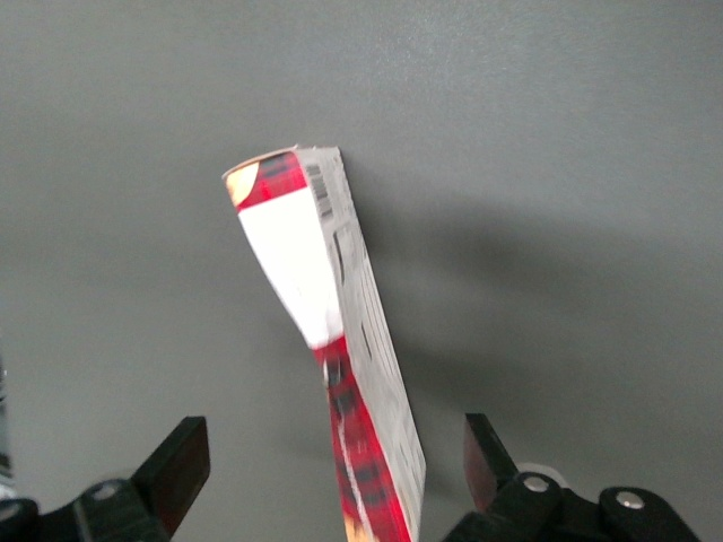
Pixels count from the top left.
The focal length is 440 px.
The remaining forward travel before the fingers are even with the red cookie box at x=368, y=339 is 113 mm.
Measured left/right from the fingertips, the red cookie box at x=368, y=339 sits 15 mm right.
